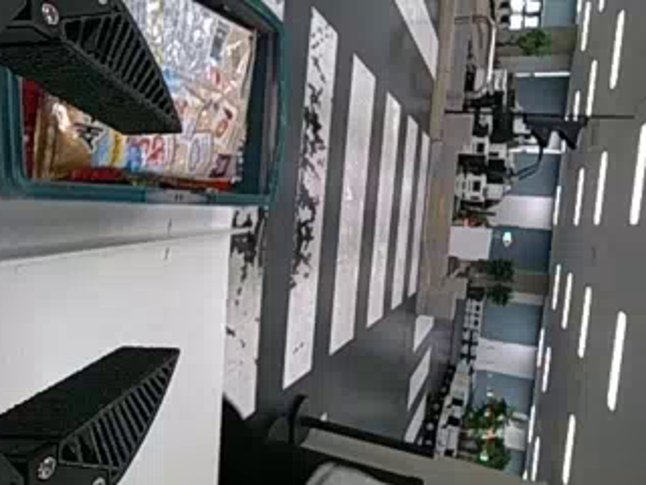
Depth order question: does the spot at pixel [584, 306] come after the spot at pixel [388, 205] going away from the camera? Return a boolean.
True
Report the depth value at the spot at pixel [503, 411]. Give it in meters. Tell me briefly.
9.78 m.
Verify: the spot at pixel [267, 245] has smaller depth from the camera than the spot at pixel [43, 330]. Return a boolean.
False
